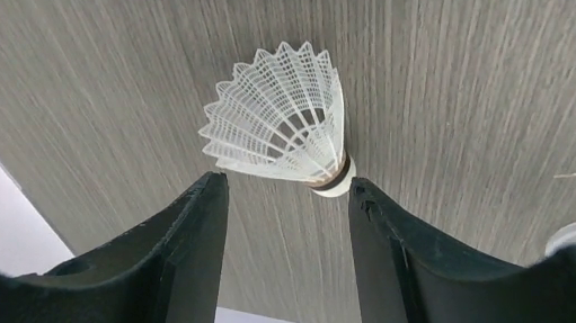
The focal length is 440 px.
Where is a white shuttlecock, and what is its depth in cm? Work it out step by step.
Position in the image: (275, 127)
Endpoints: (269, 177), (306, 42)
Span in the image = √((306 - 269)² + (177 - 42)²) = 140 px
Physical span ≈ 6.6 cm
Distance from the camera = focal length · physical span / span in the image = 440 · 6.6 / 140 = 20.7 cm
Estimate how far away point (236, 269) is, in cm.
36.2
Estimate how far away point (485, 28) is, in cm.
16.5
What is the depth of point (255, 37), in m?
0.194
